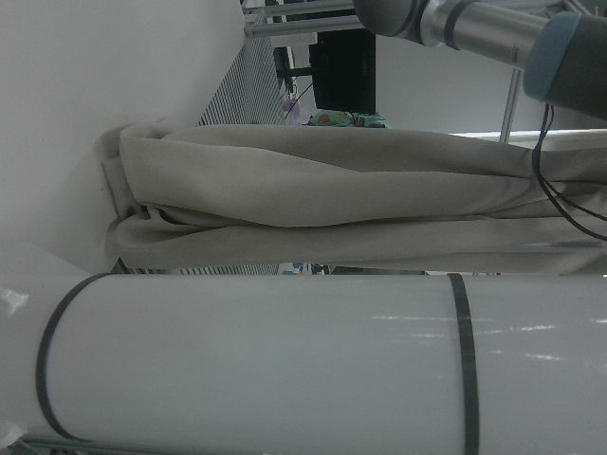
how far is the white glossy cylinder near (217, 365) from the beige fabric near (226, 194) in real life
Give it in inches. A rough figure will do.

About 15 inches apart.

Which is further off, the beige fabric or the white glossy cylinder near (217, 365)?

The beige fabric is more distant.

